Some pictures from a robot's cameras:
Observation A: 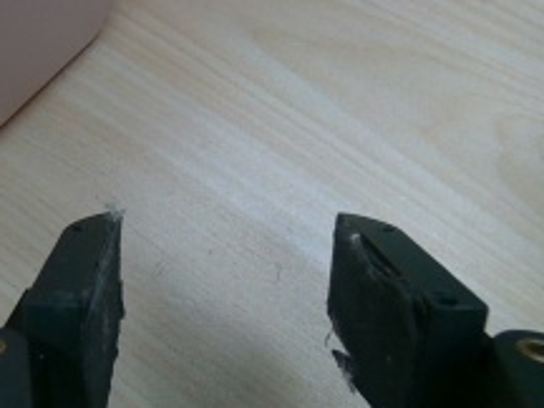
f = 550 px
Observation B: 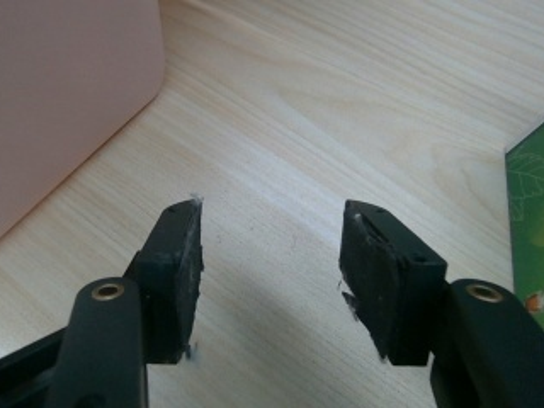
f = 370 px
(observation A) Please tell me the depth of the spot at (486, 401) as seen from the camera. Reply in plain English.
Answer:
Maybe 7.2 cm.
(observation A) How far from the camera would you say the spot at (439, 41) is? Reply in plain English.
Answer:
17.8 cm or so.
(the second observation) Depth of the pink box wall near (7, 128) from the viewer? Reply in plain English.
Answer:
Approximately 10.4 cm.
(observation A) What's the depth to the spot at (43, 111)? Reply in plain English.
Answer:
Looks like 14.2 cm.
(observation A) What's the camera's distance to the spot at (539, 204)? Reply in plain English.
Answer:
Close to 15.8 cm.
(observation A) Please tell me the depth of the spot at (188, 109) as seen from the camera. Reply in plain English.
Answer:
Estimated at 15.1 cm.
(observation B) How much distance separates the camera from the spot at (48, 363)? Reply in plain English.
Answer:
6.1 cm.
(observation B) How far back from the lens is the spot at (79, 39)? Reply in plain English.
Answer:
11.1 cm from the camera.
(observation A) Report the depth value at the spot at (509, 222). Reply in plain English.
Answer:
Estimated at 15.4 cm.
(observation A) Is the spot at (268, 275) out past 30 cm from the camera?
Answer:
No
